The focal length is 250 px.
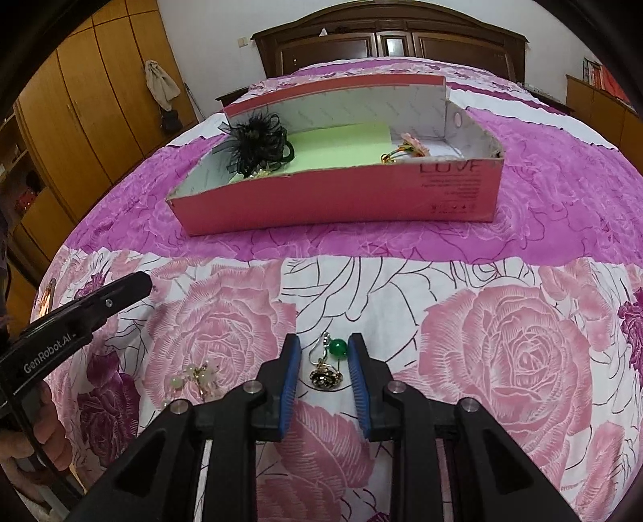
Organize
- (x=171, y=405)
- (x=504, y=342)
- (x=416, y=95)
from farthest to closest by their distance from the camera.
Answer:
(x=416, y=95)
(x=504, y=342)
(x=171, y=405)

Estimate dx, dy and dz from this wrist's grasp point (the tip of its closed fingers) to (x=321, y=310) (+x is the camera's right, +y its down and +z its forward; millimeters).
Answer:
(-2, -19, 7)

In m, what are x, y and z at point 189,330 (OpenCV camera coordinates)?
(-0.089, 0.035, 0.146)

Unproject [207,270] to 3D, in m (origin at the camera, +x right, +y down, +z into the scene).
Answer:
(-0.089, -0.007, 0.177)

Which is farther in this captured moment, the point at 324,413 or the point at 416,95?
the point at 416,95

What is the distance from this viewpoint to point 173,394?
0.117 metres

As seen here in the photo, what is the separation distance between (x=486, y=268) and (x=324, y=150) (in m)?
0.221

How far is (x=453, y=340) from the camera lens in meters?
0.107

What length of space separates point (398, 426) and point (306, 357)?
0.065 meters

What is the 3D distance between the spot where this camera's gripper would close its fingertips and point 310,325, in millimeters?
14

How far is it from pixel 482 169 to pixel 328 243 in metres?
0.114

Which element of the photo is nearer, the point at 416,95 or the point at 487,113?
the point at 416,95

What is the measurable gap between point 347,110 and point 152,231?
267 millimetres

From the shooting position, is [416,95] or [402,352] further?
[416,95]

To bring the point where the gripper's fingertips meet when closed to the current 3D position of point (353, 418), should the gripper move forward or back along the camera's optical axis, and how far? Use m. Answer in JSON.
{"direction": "back", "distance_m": 0.034}

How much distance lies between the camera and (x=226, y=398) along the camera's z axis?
0.070m

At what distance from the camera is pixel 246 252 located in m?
0.182

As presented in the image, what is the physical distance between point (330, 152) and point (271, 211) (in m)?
0.134

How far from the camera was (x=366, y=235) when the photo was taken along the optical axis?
0.163 m

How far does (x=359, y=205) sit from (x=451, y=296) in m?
0.082

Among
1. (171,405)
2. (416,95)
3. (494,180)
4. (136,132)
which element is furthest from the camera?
(136,132)

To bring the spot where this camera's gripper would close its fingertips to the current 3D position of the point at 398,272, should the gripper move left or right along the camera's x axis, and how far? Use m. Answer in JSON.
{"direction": "right", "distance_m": 0.043}

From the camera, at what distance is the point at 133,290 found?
0.124 m

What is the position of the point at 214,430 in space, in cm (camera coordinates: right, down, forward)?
(-3.1, 4.3, 5.6)

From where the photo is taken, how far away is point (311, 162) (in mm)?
250

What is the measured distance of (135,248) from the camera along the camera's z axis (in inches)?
8.87

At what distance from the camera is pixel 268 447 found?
0.093 m
